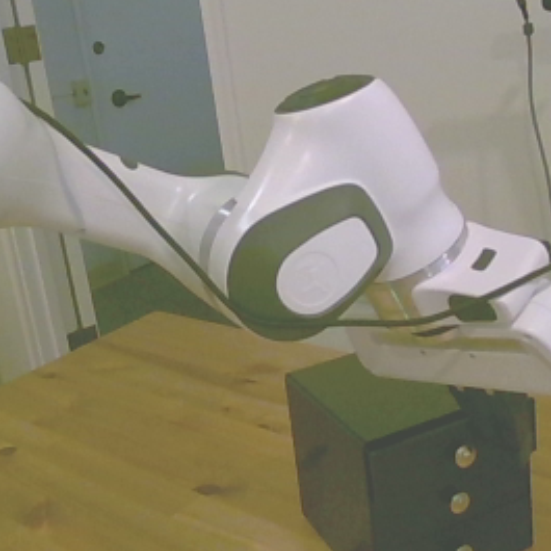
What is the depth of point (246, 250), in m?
0.484
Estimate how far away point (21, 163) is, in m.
0.453
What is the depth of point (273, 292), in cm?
48.4
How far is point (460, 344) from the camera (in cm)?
58.9
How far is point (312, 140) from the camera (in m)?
0.503
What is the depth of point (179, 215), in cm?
57.9
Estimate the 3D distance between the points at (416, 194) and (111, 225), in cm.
20.7
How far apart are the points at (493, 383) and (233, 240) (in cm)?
23.2
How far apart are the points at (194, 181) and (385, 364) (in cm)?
21.7
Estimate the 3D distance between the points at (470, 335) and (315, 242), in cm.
16.0
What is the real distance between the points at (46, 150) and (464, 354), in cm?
32.1
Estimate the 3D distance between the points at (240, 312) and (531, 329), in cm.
18.6
